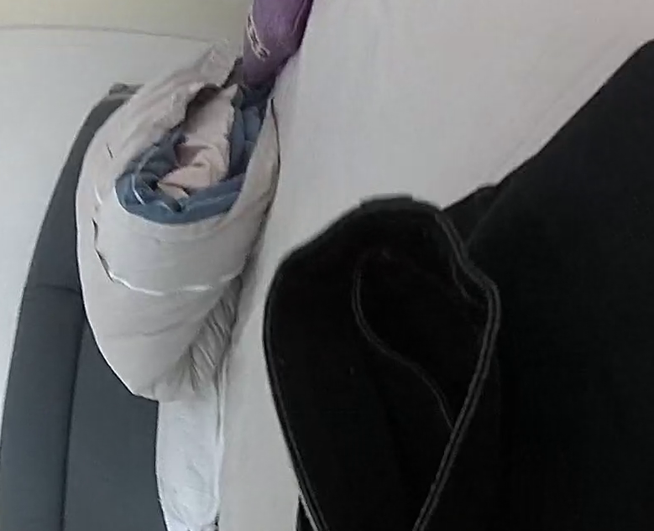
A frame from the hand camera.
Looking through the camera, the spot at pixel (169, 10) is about 254.5 centimeters away.
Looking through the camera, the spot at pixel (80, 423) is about 148.6 centimeters away.
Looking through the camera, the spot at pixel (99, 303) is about 91.3 centimeters away.
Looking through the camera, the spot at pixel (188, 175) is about 85.4 centimeters away.
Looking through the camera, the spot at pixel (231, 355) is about 102.3 centimeters away.
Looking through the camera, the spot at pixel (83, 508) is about 134.4 centimeters away.
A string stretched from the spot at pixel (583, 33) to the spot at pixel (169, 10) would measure 290.6 centimeters.
